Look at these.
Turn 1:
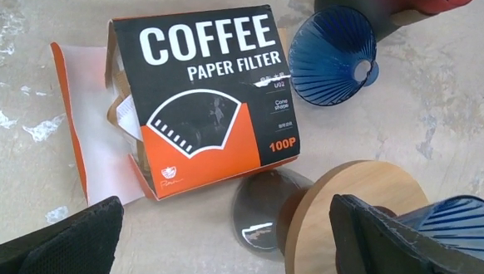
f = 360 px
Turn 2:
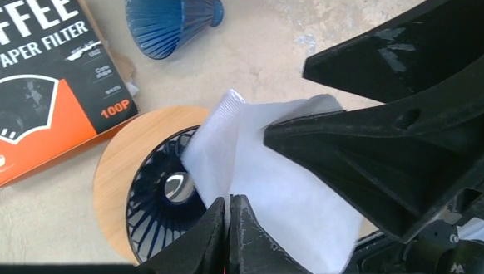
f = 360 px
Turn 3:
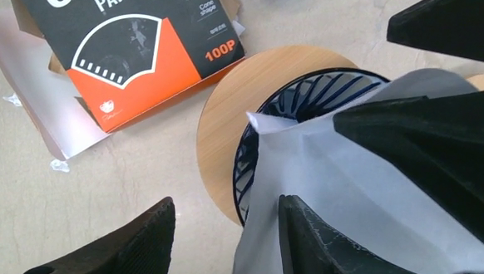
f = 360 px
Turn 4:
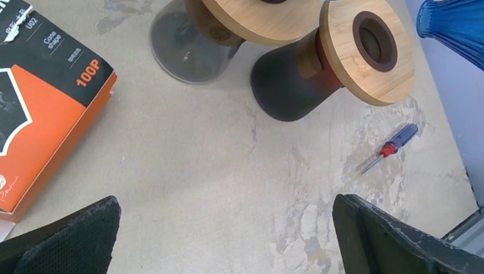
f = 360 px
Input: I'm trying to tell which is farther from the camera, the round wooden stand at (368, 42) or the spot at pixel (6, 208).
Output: The round wooden stand at (368, 42)
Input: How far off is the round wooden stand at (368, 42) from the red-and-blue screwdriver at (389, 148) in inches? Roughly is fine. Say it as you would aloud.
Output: Nine inches
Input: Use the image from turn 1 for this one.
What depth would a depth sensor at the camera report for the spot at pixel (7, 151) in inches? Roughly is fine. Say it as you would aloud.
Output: Eleven inches
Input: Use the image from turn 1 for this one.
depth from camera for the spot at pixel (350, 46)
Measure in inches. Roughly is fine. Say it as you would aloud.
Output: Fifteen inches
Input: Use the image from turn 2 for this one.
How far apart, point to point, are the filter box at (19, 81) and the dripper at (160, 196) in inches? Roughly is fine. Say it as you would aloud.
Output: Six inches
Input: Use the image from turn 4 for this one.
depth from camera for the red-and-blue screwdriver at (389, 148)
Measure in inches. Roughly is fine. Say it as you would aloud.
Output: Twenty inches
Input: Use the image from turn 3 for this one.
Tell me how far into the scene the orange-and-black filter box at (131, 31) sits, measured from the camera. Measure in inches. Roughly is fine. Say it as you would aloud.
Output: Eleven inches
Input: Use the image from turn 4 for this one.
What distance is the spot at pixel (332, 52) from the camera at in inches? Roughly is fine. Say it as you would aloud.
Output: Twelve inches
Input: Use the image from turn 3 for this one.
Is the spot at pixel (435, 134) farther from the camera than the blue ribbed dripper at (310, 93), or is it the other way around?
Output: The blue ribbed dripper at (310, 93)
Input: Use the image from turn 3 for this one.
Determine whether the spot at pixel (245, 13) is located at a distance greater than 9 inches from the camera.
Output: Yes
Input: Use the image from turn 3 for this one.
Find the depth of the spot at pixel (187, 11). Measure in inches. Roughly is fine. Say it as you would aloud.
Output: Eleven inches
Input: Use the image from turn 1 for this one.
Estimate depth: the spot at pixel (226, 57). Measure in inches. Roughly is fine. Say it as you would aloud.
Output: Eleven inches
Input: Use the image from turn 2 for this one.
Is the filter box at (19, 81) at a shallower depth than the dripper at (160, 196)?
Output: No
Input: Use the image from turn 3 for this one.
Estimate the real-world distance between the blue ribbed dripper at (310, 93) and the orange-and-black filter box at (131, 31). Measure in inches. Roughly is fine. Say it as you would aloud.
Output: Six inches
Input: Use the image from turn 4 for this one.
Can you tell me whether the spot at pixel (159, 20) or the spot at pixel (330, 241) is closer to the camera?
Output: The spot at pixel (159, 20)
